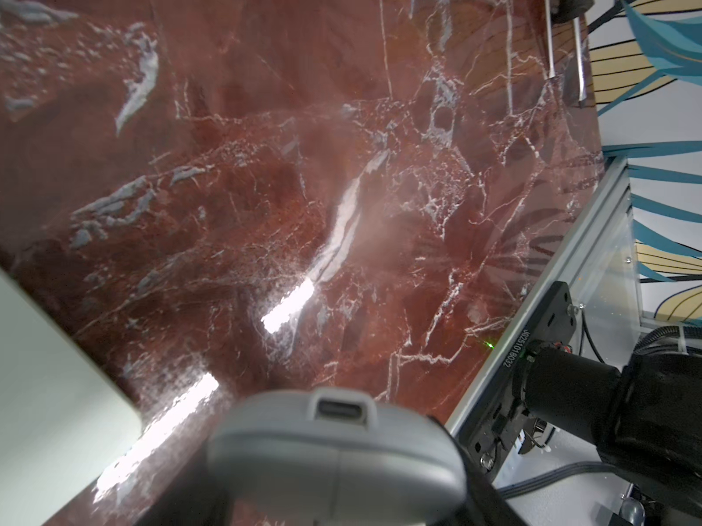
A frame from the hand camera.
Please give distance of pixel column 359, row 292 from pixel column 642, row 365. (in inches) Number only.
8.6
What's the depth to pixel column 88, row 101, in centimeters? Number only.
9.9
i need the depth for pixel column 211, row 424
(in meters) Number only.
0.138
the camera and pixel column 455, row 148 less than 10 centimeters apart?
no
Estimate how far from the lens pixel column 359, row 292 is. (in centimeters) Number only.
18.4
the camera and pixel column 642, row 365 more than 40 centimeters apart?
no
